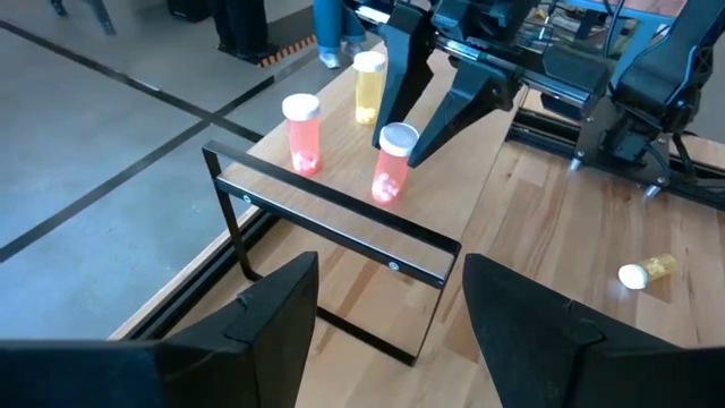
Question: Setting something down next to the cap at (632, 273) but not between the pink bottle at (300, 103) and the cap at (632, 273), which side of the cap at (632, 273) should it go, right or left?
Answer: right

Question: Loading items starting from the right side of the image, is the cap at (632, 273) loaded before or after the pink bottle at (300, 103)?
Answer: before

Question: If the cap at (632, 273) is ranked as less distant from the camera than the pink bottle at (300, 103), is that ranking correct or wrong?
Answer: wrong

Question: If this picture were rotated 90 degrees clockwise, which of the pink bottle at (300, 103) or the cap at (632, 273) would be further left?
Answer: the cap

